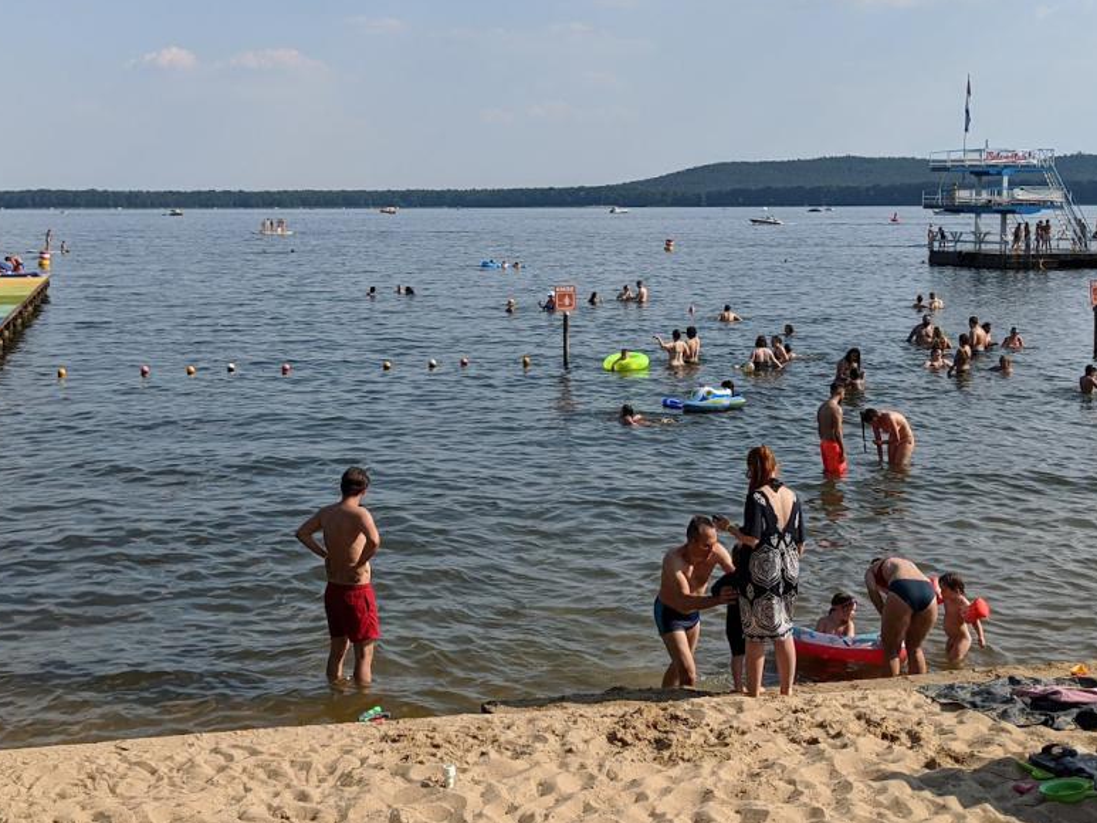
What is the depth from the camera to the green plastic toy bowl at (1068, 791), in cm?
743.8
